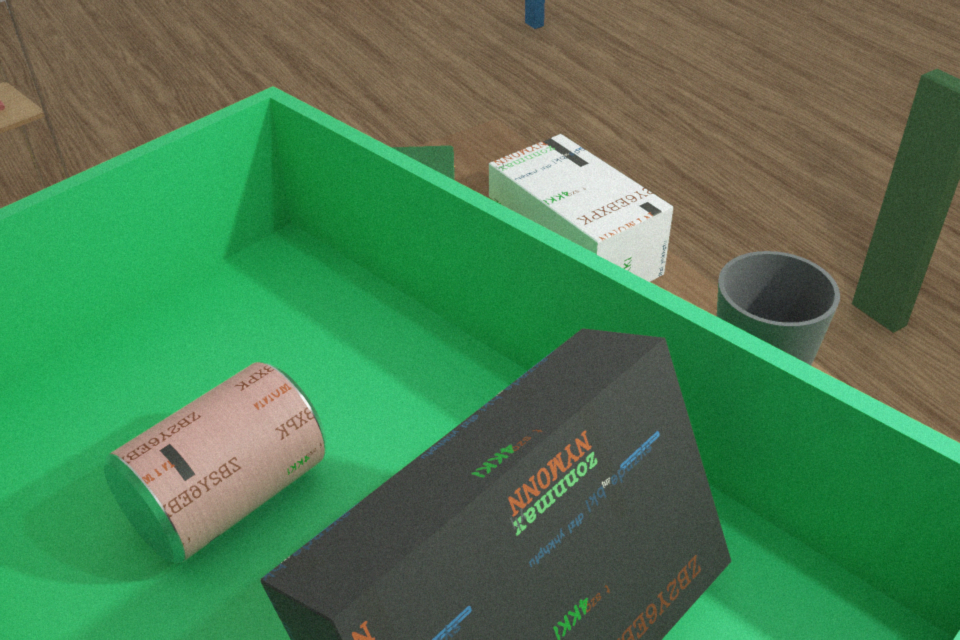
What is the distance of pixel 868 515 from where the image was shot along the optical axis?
538mm

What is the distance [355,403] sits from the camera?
2.219 feet

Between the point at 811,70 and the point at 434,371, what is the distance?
98.55 inches

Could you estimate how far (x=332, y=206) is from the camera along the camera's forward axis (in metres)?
0.775

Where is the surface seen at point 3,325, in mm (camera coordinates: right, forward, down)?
(-324, 678, 4)

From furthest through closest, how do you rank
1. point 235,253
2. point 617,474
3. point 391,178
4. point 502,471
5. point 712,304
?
point 235,253 → point 712,304 → point 391,178 → point 617,474 → point 502,471

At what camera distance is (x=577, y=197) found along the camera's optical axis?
2.456ft

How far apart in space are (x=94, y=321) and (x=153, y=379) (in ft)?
0.253

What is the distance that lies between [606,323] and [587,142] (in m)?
2.042

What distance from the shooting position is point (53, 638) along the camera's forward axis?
0.545 metres

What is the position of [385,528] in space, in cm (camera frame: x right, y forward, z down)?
(-4.0, 42.4, 8.9)

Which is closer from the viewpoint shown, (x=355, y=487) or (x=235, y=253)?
(x=355, y=487)

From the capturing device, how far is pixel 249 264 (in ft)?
2.605

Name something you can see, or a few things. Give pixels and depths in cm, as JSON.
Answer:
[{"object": "box", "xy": [528, 517], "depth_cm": 44.3}]

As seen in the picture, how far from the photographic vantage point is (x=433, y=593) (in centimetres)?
41.0

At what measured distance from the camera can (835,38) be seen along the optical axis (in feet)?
9.919

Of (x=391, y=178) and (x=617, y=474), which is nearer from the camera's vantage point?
(x=617, y=474)

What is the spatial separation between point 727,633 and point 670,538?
0.249 ft
